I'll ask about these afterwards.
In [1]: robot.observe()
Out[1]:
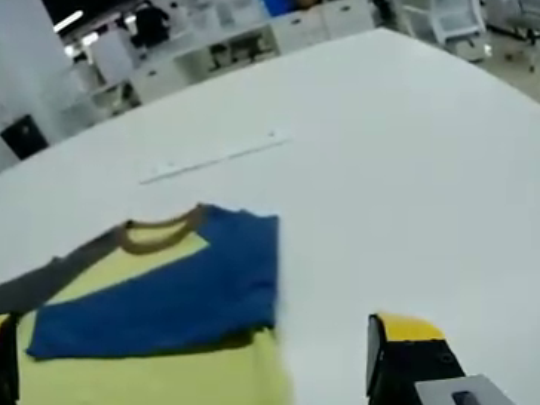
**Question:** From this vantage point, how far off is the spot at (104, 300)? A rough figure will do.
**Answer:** roughly 32 cm

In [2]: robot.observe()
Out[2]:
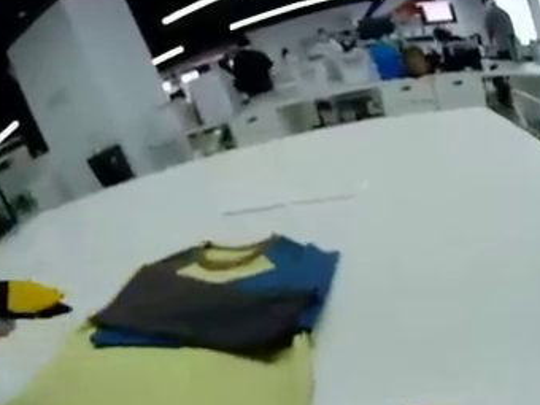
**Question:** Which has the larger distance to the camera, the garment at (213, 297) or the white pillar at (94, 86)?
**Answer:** the white pillar

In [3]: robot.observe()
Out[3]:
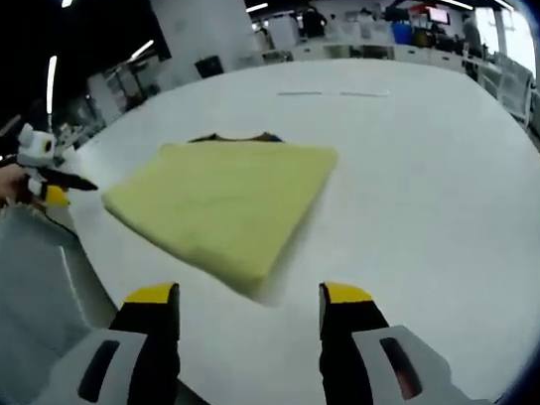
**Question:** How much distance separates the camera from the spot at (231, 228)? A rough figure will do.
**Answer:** roughly 20 cm

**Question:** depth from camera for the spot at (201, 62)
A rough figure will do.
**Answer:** roughly 201 cm

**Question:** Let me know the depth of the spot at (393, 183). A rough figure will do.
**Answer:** roughly 20 cm

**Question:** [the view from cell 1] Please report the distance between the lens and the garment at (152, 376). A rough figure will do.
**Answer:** roughly 23 cm

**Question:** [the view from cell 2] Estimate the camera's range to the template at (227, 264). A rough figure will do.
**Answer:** roughly 47 cm

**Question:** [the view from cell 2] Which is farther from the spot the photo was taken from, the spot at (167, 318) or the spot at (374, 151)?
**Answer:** the spot at (374, 151)

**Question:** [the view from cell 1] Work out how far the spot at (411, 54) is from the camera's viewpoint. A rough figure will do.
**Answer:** roughly 68 cm

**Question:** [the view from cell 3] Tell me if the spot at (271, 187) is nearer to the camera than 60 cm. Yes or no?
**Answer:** yes

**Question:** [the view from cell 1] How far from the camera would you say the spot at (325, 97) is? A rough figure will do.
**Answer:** roughly 61 cm

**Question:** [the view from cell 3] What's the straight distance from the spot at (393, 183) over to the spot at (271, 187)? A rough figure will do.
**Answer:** roughly 14 cm

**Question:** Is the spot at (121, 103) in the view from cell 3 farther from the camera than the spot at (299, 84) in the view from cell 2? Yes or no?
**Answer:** yes

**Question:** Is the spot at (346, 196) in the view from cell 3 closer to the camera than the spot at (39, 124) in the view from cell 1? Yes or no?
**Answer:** yes

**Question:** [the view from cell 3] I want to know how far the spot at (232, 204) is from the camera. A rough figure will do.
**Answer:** roughly 23 cm

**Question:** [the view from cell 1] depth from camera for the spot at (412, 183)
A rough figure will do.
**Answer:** roughly 35 cm

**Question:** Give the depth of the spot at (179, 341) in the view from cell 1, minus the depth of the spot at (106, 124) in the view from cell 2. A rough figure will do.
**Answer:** -258 cm

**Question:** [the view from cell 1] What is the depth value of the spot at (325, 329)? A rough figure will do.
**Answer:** roughly 24 cm

